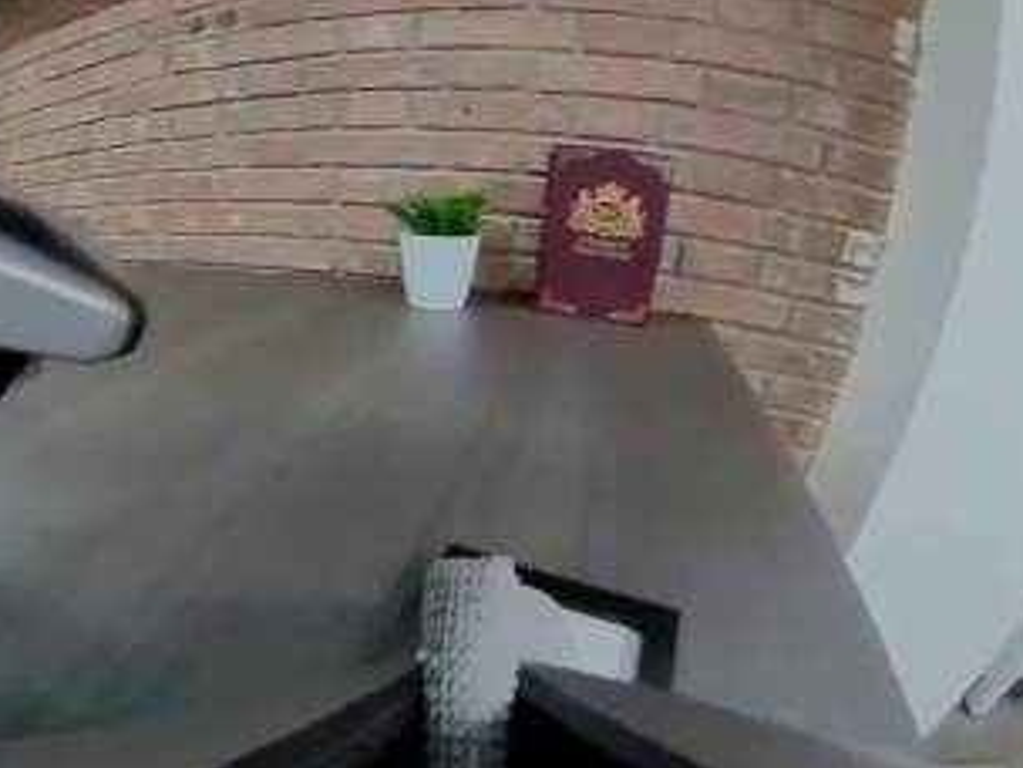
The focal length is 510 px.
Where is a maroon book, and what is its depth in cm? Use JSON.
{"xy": [607, 203], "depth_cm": 60.8}
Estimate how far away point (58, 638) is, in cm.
18.1
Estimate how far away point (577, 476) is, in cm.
32.7
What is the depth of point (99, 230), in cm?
95.6
